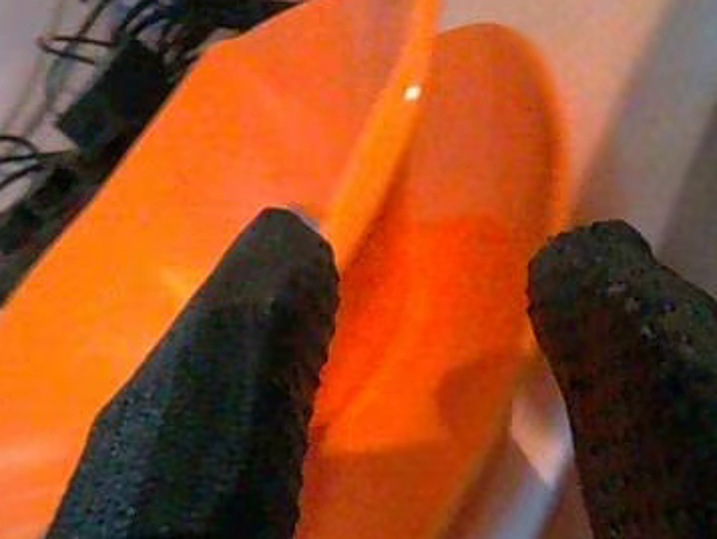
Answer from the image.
Q: camera to the point at x=258, y=129 distance pls
A: roughly 11.0 inches
Q: Please tell me the depth of the point at x=639, y=53 as seen from the camera.
A: roughly 8.8 inches
Q: If you measured from the camera, would the point at x=483, y=513 or the point at x=559, y=310 be closer?
A: the point at x=559, y=310
Q: Depth to the point at x=392, y=79, please.
A: roughly 6.5 inches
Q: depth of the point at x=209, y=397
A: roughly 2.7 inches
Q: Could you tell me how far apart the point at x=392, y=79 and the point at x=483, y=513 really are?
A: roughly 3.5 inches
